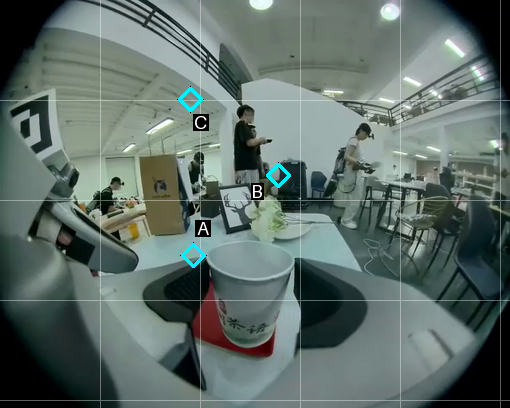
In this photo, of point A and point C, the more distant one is point C.
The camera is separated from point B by 285 cm.
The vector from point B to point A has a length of 279 cm.
